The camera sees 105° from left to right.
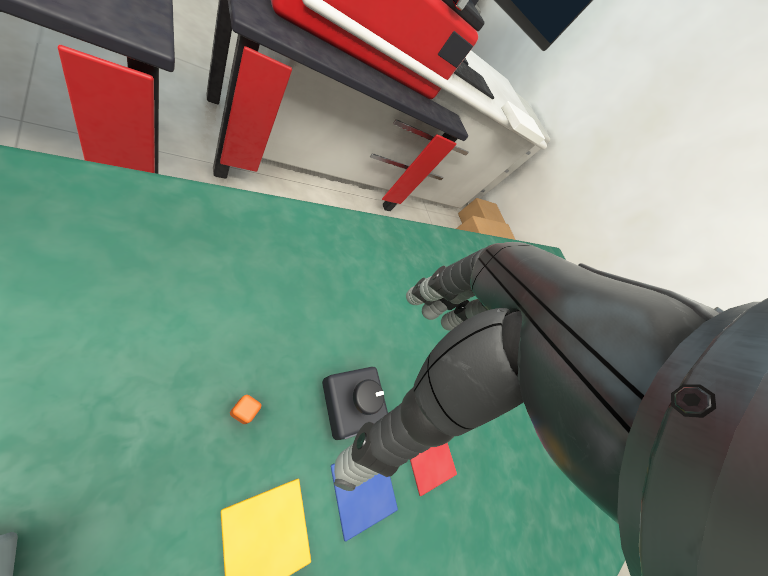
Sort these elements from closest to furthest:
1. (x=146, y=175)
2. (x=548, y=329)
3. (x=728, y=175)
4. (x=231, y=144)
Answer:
(x=548, y=329) → (x=146, y=175) → (x=231, y=144) → (x=728, y=175)

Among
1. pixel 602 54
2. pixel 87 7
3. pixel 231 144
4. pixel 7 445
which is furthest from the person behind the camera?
pixel 602 54

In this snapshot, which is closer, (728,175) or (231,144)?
(231,144)

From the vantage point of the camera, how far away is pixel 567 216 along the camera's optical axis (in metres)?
2.233

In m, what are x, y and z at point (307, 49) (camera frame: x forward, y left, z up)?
(1.046, 0.271, 0.844)

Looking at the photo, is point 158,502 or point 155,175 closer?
point 158,502

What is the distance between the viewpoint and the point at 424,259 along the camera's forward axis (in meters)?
0.817

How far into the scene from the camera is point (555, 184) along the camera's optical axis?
90.54 inches

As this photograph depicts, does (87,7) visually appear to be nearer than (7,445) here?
No

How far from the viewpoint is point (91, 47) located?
135.4cm

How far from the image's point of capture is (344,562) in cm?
41.4

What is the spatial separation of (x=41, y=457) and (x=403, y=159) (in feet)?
6.156

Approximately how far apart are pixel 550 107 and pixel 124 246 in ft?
9.449

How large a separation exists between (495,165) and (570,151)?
612mm

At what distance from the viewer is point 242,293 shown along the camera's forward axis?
1.629 feet

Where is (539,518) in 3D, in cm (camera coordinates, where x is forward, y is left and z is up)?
(64.6, -34.0, -50.4)

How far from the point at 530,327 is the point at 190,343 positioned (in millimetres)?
479

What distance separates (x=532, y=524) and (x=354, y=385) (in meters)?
0.514

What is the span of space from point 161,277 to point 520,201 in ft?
8.733

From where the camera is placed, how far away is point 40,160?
1.373 ft

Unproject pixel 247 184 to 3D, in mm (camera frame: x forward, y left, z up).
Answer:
(1508, 696, 528)

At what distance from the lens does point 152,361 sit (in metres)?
0.392

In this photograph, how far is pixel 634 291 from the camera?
2.31 inches
